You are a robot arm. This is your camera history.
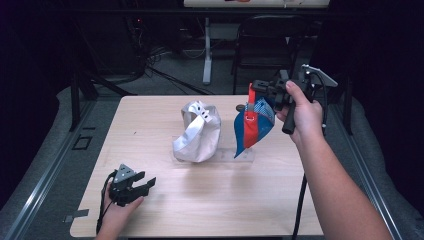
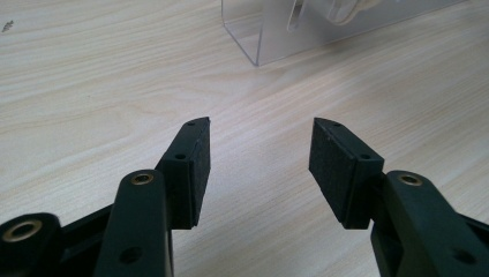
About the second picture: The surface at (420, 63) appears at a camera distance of 22.9 cm.
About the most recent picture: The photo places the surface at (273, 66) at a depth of 21.0 cm.
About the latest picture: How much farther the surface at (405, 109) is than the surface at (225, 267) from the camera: 6.8 cm.
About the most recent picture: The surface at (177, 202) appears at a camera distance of 8.2 cm.
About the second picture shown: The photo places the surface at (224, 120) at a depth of 17.7 cm.
